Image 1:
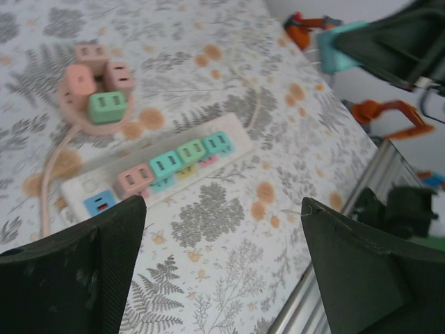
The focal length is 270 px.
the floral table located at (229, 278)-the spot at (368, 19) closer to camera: the floral table located at (229, 278)
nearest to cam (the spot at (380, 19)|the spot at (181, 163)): the spot at (380, 19)
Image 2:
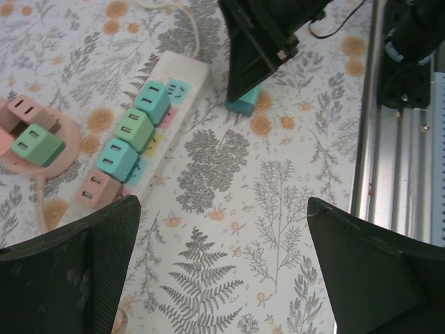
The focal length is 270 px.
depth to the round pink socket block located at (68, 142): 36.7 cm
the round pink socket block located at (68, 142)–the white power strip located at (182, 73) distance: 18.5 cm
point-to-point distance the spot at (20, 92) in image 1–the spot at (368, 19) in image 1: 71.6 cm
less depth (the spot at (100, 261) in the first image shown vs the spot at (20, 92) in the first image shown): the spot at (100, 261) in the first image shown
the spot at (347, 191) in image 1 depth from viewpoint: 60.5 cm
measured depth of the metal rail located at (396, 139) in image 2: 37.9 cm
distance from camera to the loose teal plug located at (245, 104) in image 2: 38.0 cm
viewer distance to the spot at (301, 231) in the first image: 50.9 cm
